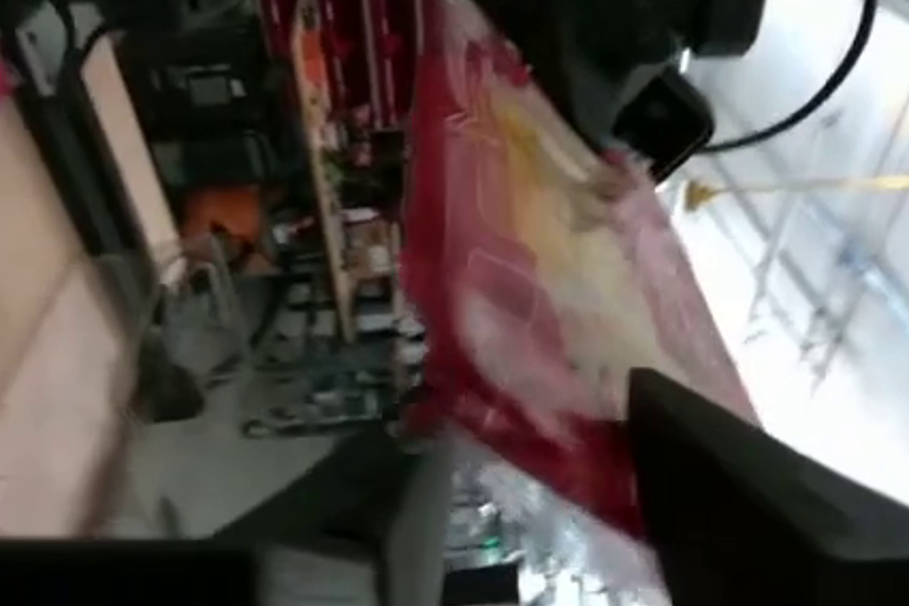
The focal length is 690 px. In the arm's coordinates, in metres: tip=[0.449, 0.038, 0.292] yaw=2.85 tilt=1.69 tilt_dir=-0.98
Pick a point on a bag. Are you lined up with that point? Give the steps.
Bag: pixel (530, 257)
Spot straight below the gripper: (538, 395)
Gap right in the image ≈ -0.021 m
Gap up in the image ≈ -0.006 m (as if seen from straight overhead; perspective puts the point's pixel above the landing spot)
Image right, in the arm's axes = (cos(yaw), sin(yaw)) = (cos(2.85), sin(2.85)) = (-0.958, 0.287)
Image up, in the arm's axes = (-sin(yaw), cos(yaw)) = (-0.287, -0.958)
Move = gap right × image right + gap up × image up = -0.021 × (-0.958, 0.287) + (-0.006) × (-0.287, -0.958) = (0.022, 0.000) m
Target = tip + move = (0.449, 0.038) + (0.022, 0.000) = (0.471, 0.038) m
Distance to move = √(0.022² + 0.000²) = 0.022 m
Lined up (within 0.02 m)? 0.022 ≥ 0.02, so no
